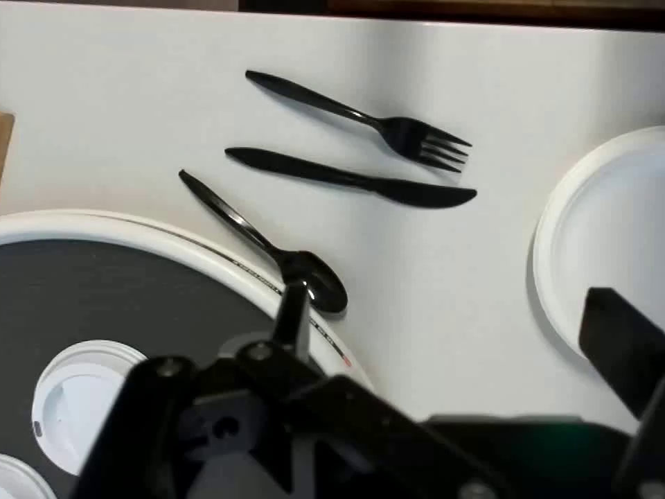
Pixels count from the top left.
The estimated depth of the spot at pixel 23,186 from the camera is 0.354 m.
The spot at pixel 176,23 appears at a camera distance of 0.330 m.
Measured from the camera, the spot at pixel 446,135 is 0.314 m away.
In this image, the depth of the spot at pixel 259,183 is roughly 0.334 m.
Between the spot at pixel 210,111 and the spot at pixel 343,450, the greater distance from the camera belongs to the spot at pixel 210,111.
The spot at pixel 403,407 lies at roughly 0.338 m from the camera.
